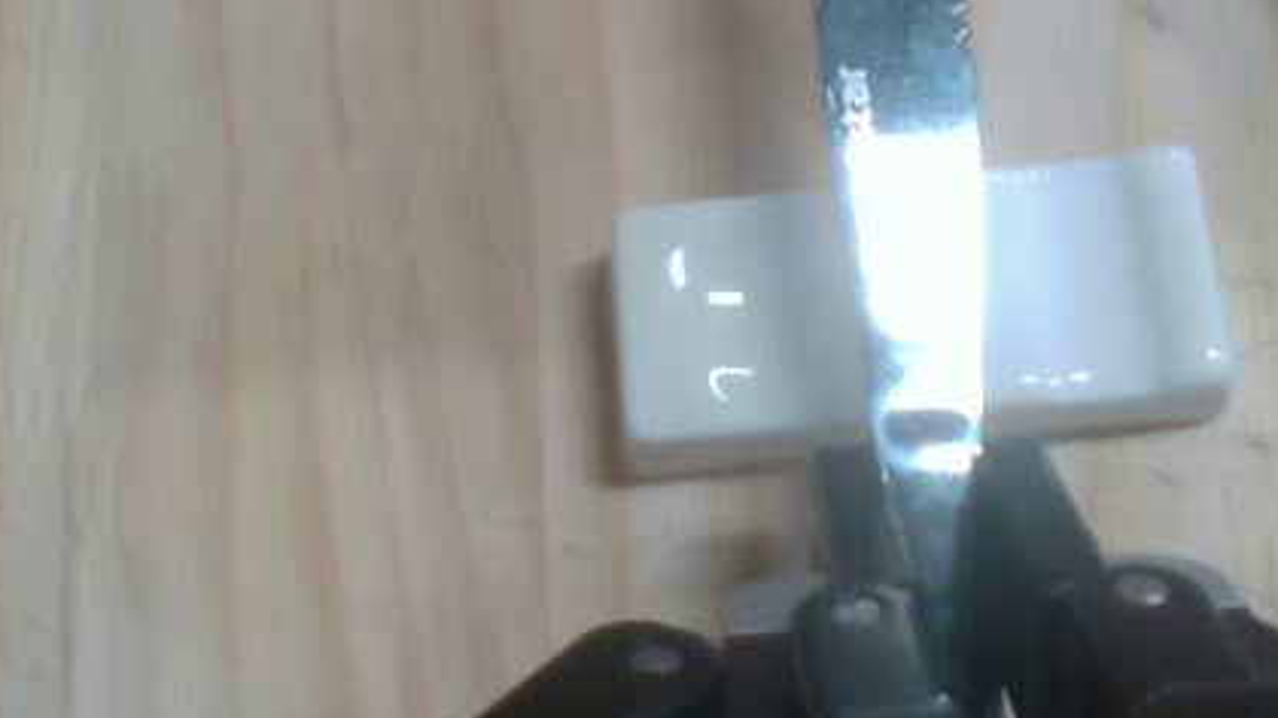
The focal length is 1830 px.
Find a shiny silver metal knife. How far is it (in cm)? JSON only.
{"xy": [893, 22], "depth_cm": 18.2}
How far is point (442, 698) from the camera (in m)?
0.234
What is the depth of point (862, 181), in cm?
17.9
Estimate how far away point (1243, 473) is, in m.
0.229
